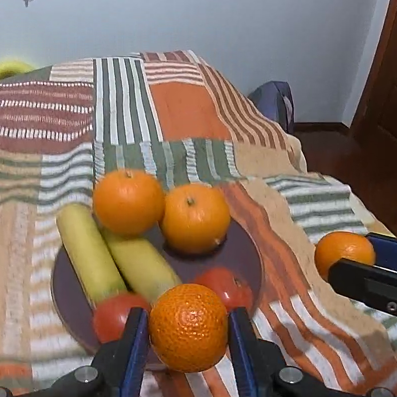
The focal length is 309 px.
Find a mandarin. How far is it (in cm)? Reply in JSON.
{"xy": [188, 328], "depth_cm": 11.1}
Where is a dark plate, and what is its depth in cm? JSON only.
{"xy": [252, 261], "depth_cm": 28.7}
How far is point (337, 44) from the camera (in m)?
1.496
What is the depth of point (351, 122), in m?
1.962
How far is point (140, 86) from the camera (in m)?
0.529
